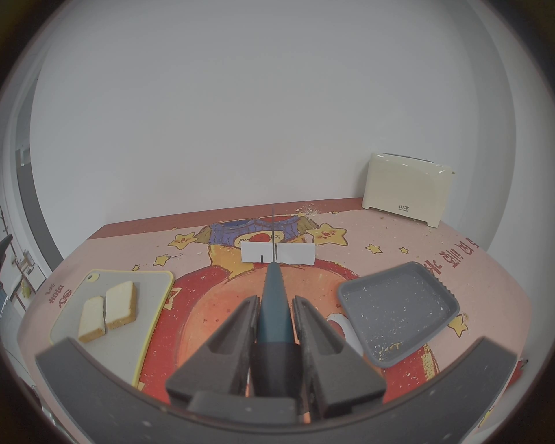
Tell me how far into the scene point (252,159) sits, measured from the camera.

38.9 cm

In three-dimensional space, how far apart are point (381,146) and point (332,90)?

23.7 cm

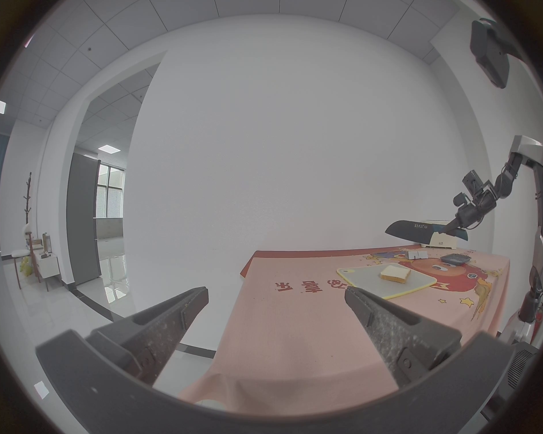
Tell me how far into the scene point (203,246) sits, measured from the camera.

69.4 cm

In three-dimensional space, how far apart are point (309,118) and point (203,246)?

86.0 cm

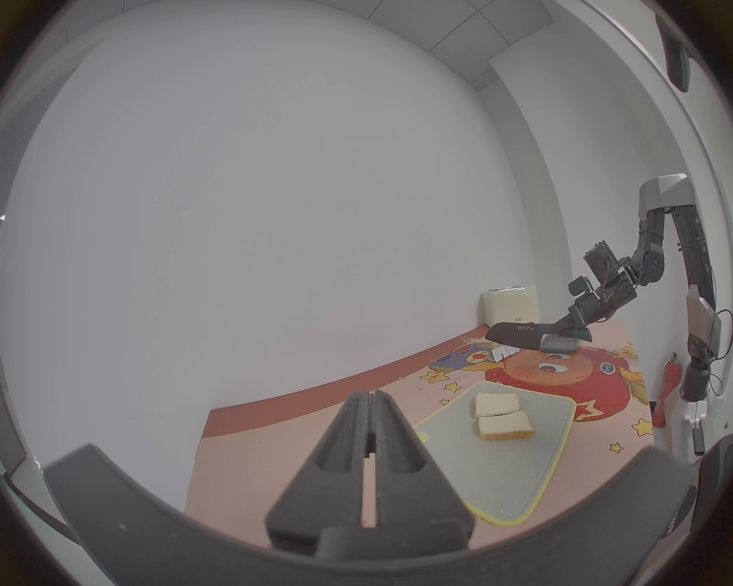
Tell me how far into the scene point (527,256) sits, measured from the camera.

123.2 cm

In three-dimensional space, how far apart are point (527,256) and point (485,275)?

71.9 cm

